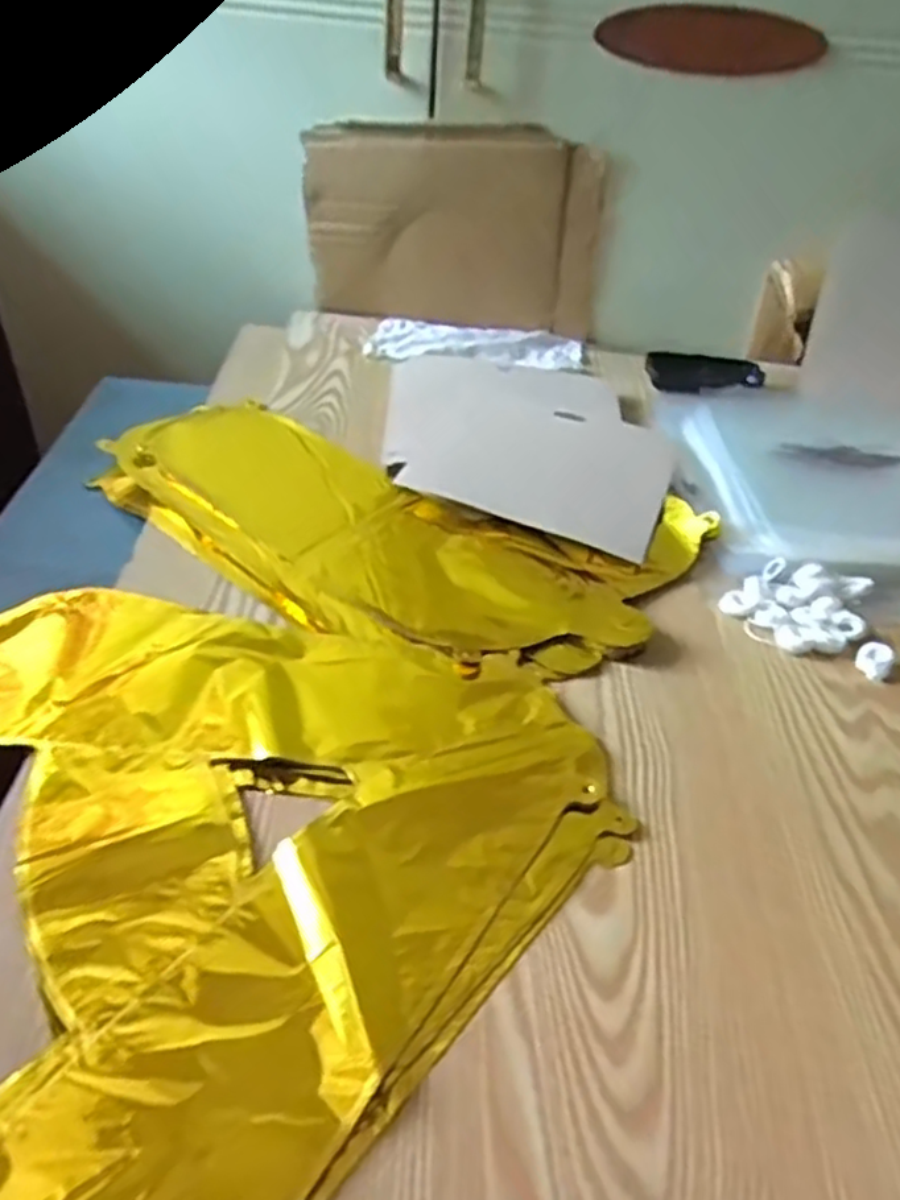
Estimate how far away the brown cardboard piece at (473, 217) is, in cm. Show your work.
Edges: (306, 230), (601, 230)
Physical size ~ 28.7 cm
Apparent size = 601 - 306 = 295 px
Focal length ~ 850 px
Depth = focal length * physical size / apparent size = 850 * 28.7 / 295 = 82.7 cm
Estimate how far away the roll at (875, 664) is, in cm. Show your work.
Edges: (875, 640), (875, 682)
Physical size ~ 2.7 cm
Apparent size = 682 - 640 = 42 px
Depth = focal length * physical size / apparent size = 850 * 2.7 / 42 = 54.6 cm
